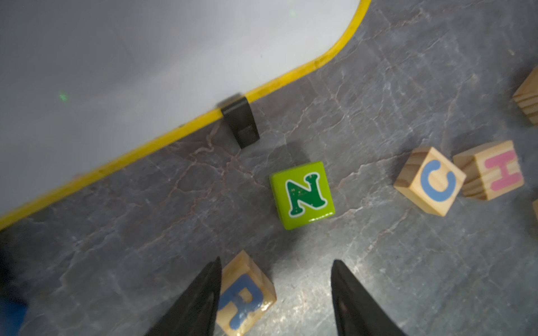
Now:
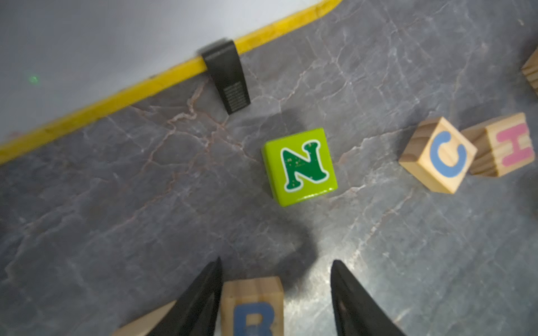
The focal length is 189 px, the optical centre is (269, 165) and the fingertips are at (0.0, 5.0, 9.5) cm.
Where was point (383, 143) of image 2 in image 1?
[379, 169]
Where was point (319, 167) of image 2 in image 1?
[319, 195]
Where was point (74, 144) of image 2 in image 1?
[114, 175]
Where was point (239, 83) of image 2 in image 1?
[250, 126]
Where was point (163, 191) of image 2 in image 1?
[186, 213]
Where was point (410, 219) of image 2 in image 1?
[405, 237]
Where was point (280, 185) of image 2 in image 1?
[284, 212]
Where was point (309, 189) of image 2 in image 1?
[310, 214]
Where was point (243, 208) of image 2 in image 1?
[253, 228]
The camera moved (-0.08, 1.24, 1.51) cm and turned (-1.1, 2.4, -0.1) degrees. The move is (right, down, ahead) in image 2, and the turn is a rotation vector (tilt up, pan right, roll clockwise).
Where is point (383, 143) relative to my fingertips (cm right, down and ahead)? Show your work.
In image 1: (379, 169)
Lens distortion: small, but non-square pixels can throw off triangulation
Estimated depth ≈ 11.2 cm
Right of the camera = (x - centre x) * depth / focal length = (383 - 269) * 11.2 / 189 = 6.8 cm
Down from the camera = (y - centre y) * depth / focal length = (143 - 165) * 11.2 / 189 = -1.3 cm
Offset = (right, down, depth) - fingertips = (6.8, -1.3, 11.2) - (0.0, 5.0, 9.5) = (6.8, -6.3, 1.7) cm
Is that point where the fingertips would close? no
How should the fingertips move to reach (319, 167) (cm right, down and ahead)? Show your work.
In image 1: (319, 195)
Lens distortion: small
Corrected for the turn = (319, 195) rotated by (1.1, -2.4, 0.1) degrees = (310, 191)
Parallax in y = 191 - 167 = 24 px
Pixels from centre = 191 - 165 = 26 px
Depth = (focal length * move down - pixels from centre * move ahead) / parallax = (189 * 1.24 - 26 * 1.51) / 24 = (234.36 - 39.26) / 24 = 195.1 / 24 = 8.1 cm
Right of the camera = (x - centre x) * depth / focal length = (319 - 269) * 8.1 / 189 = 2.1 cm
Down from the camera = (y - centre y) * depth / focal length = (167 - 165) * 8.1 / 189 = 0.1 cm
Offset = (right, down, depth) - fingertips = (2.1, 0.1, 8.1) - (0.0, 5.0, 9.5) = (2.1, -4.9, -1.4) cm
Is that point where the fingertips would close? no
